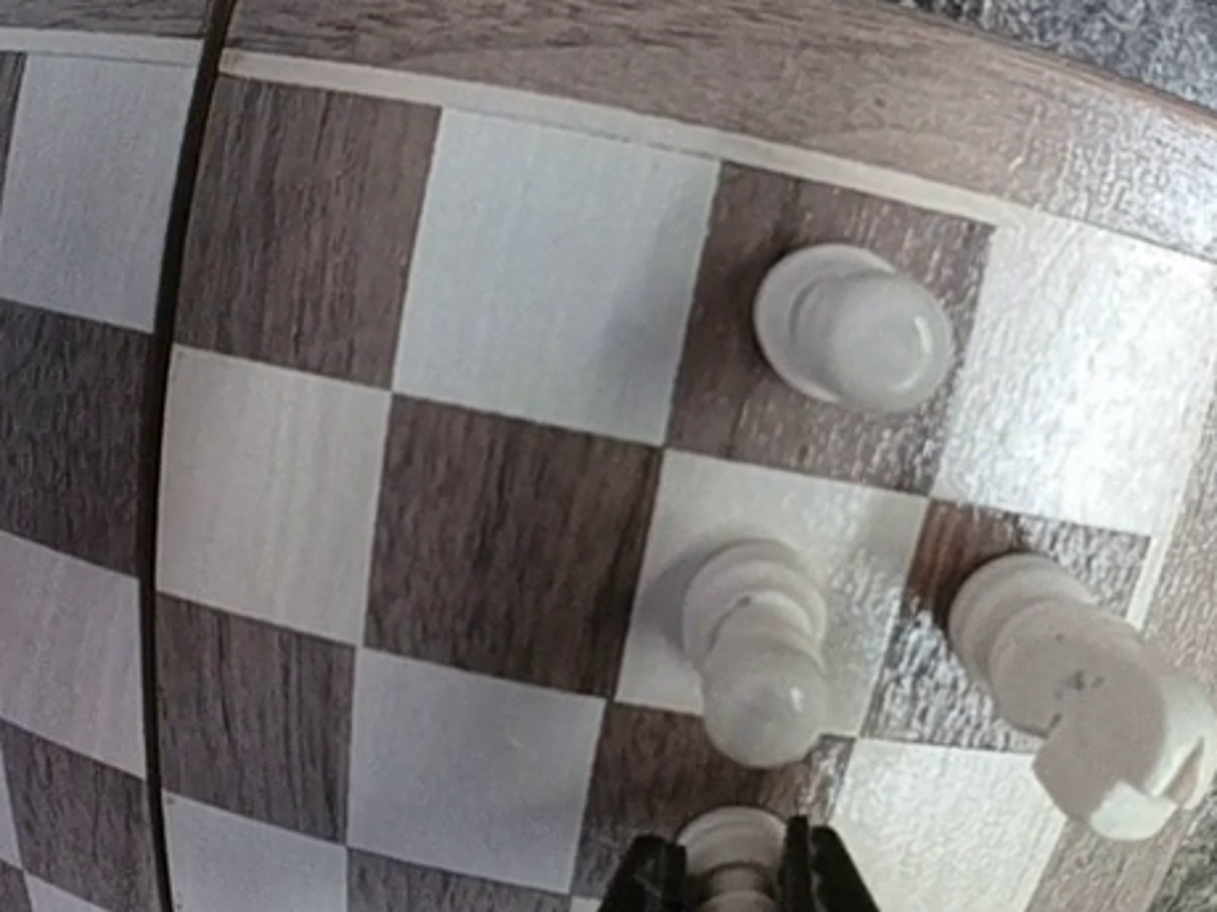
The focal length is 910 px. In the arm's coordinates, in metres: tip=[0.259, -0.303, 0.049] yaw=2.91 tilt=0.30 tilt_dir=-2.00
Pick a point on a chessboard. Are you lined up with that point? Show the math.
Chessboard: at (329, 342)
Where the gripper would land: (731, 817)
Error right in the picture ≈ -0.043 m
Error up in the picture ≈ 0.059 m
Picture right, in the arm's axes = (cos(yaw), sin(yaw)) = (cos(2.91), sin(2.91)) = (-0.973, 0.230)
Picture up, in the arm's axes = (-sin(yaw), cos(yaw)) = (-0.230, -0.973)
Move = error right × picture right + error up × picture up = -0.043 × (-0.973, 0.230) + 0.059 × (-0.230, -0.973) = (0.028, -0.067) m
New position = tip + move = (0.259, -0.303) + (0.028, -0.067) = (0.287, -0.370) m
Distance to move = √(0.028² + (-0.067)²) = 0.073 m
Lined up (within 0.02 m)? 0.073 ≥ 0.02, so no
